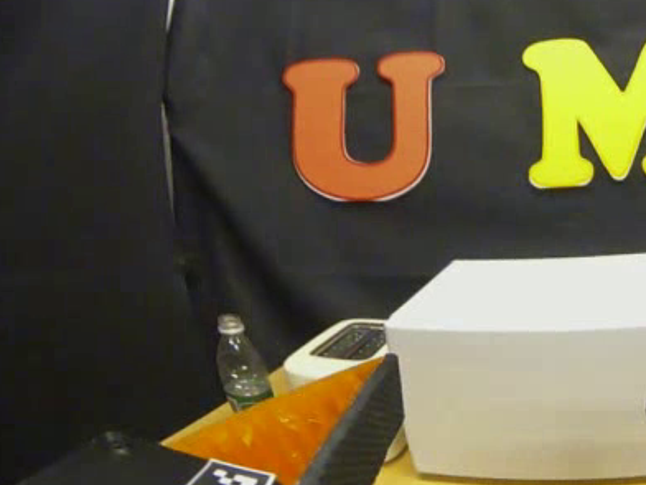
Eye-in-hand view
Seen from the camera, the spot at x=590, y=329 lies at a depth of sixteen inches.
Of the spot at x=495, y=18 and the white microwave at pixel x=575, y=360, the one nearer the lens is the white microwave at pixel x=575, y=360.
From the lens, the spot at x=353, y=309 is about thirty-eight inches away.
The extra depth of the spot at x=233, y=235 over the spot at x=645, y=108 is thirteen inches.
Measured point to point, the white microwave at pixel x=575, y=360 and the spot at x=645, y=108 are twenty-two inches apart.
